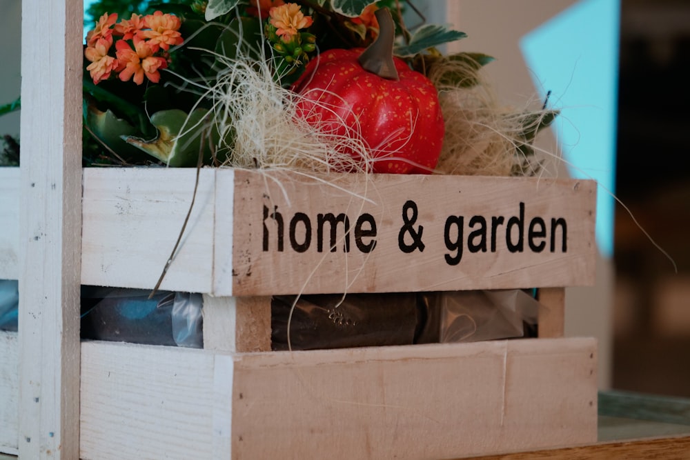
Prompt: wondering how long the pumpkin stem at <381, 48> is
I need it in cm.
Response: Roughly 2.9 cm

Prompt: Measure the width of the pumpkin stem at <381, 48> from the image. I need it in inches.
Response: Roughly 0.5 in

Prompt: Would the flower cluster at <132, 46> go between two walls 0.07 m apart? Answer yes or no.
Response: Yes

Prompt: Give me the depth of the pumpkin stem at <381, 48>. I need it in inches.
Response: Roughly 21.9 in

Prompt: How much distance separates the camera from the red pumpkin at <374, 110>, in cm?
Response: Roughly 54.0 cm

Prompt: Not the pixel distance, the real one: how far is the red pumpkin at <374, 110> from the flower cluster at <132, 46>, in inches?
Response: Roughly 4.4 in

